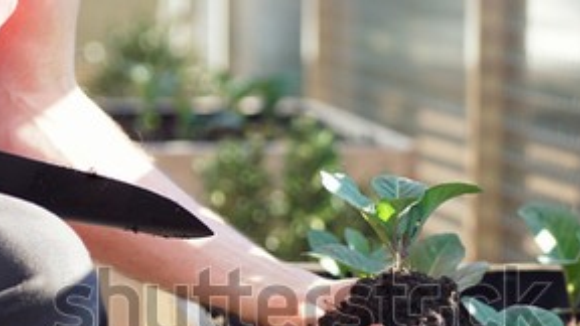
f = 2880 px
[request] what's the real distance the young kohlrabi plant @ (399, 230) to the point at (61, 119)
Spell it out.
[reply] twenty-nine centimetres
[request] Please tell me the depth of the young kohlrabi plant @ (399, 230) as seen from the camera. Spell it out.
[reply] two hundred twenty-seven centimetres
[request] What's the range from the camera to the green seedling @ (379, 258)? Spell it out.
[reply] two hundred thirty-three centimetres
[request] Quick one: depth of the point at (61, 119)? Spell it out.
[reply] two hundred thirty-two centimetres
[request] Give an estimate of the distance between the green seedling @ (379, 258) and the point at (548, 294). Spell it out.
[reply] twenty centimetres
[request] What is the distance between the camera and the point at (548, 294)? Spell it out.
[reply] two hundred forty-seven centimetres
[request] Estimate, in the real 3D scene, the distance from the point at (123, 155) to the point at (109, 190). Spell it out.
[reply] twenty-four centimetres
[request] What's the range from the camera to the point at (123, 155)? Spell it out.
[reply] two hundred thirty-one centimetres
